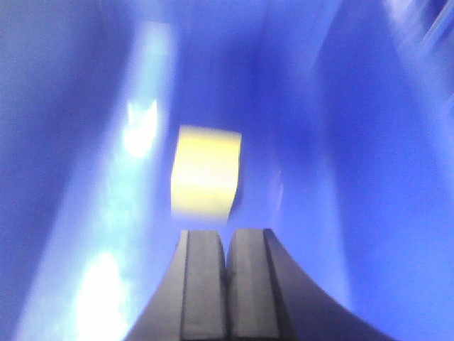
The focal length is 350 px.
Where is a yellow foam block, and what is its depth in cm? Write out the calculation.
Location: (205, 171)
Opposite edges: (172, 169), (238, 178)
Size in the image = sqrt((238 - 172)^2 + (178 - 169)^2) = 67 px
True size: about 6.0 cm
Depth = focal length * true size / size in the image = 350 * 6.0 / 67 = 31.3 cm
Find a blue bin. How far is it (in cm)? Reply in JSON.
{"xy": [64, 177], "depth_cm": 35.5}
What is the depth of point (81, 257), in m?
0.313
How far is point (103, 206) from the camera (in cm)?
34.4
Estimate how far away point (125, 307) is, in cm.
29.2
